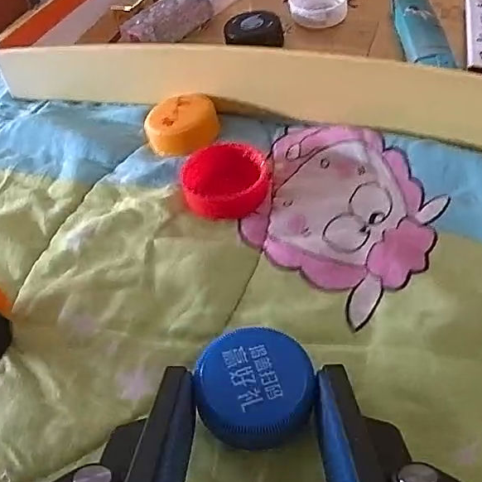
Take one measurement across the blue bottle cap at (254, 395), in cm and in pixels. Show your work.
Actual size ≈ 3.0 cm
Edge pixels: (254, 327), (254, 449)
Apparent size = 449 − 327 = 122 px
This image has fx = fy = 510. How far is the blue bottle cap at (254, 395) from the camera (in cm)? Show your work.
Distance = focal length × actual size / apparent size = 510 × 3.0 / 122 = 12.5 cm
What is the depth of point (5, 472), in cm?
12.3
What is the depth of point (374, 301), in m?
0.145
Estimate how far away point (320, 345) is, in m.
0.138
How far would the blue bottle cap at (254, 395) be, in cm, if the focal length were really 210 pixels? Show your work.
Distance = focal length × actual size / apparent size = 210 × 3.0 / 122 = 5.2 cm
